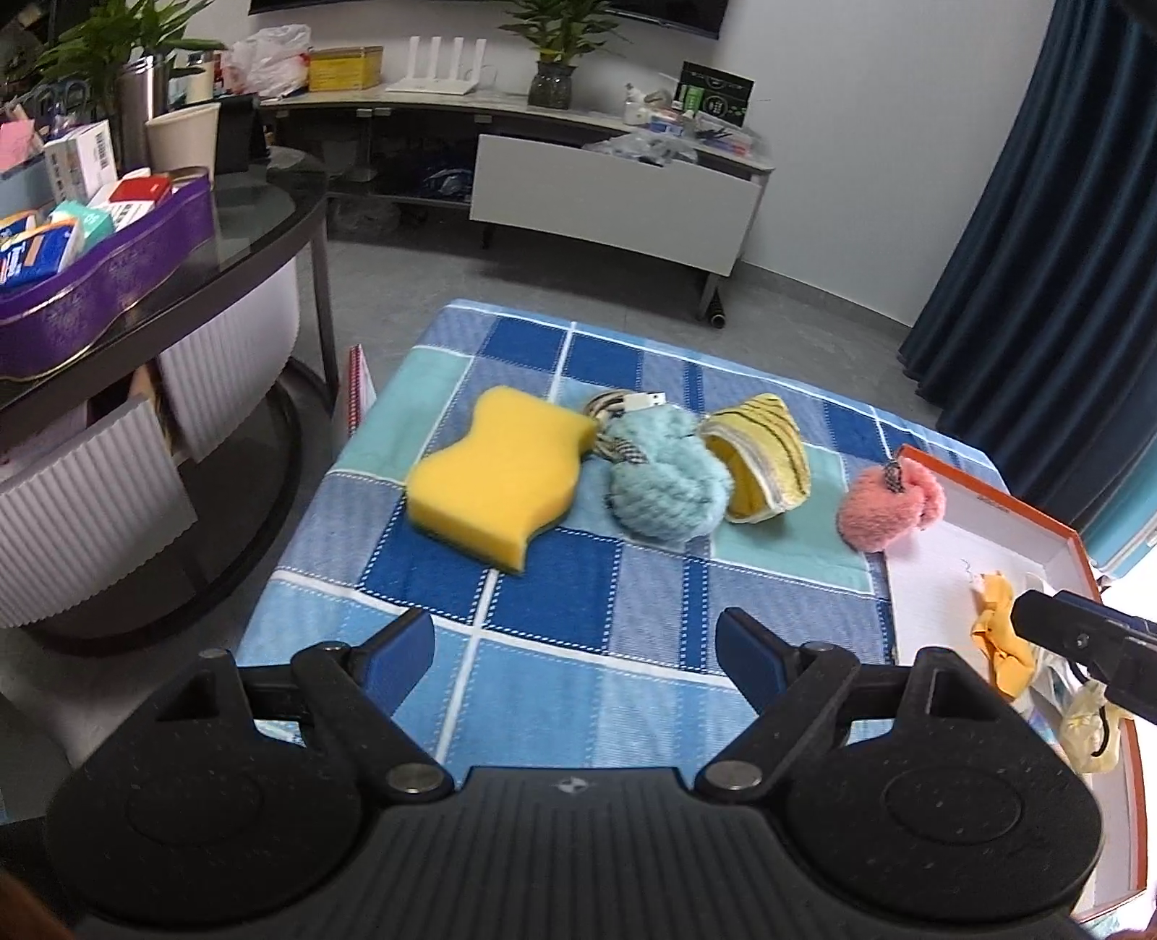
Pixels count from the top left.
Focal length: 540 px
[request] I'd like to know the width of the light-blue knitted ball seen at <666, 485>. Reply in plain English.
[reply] About 57 mm across.
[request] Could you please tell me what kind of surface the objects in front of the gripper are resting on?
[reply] They are resting on a surface covered with a checked cloth in shades of blue, white and teal.
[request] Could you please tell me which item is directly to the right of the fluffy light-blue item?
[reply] The yellow striped fabric item
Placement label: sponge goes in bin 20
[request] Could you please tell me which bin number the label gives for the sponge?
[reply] Bin 20
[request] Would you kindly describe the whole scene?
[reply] A black gripper points towards a cloth-covered surface holding several soft items, with an open shallow box on the right. Behind it is an indoor room with a grey floor, a long low cabinet with a plant and a router on it, and a dark blue curtain. On the left, a dark glass-topped table holds a purple container full of small packages.
